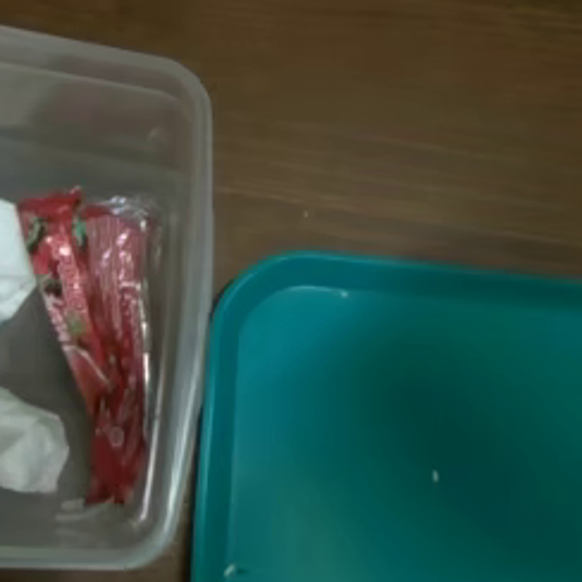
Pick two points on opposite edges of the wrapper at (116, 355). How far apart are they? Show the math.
Actual size ~ 12.4 cm
Edge pixels: (77, 189), (142, 465)
Size in the image = sqrt((142 - 77)**2 + (465 - 189)**2) = 284 px
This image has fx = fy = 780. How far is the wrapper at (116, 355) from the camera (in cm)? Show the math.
Distance = focal length * actual size / size in the image = 780 * 12.4 / 284 = 34.1 cm
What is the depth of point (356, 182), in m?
0.407
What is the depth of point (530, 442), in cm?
40.5
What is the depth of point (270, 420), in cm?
37.6
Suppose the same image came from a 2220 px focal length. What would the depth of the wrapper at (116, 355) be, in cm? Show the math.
Distance = focal length * actual size / size in the image = 2220 * 12.4 / 284 = 96.9 cm
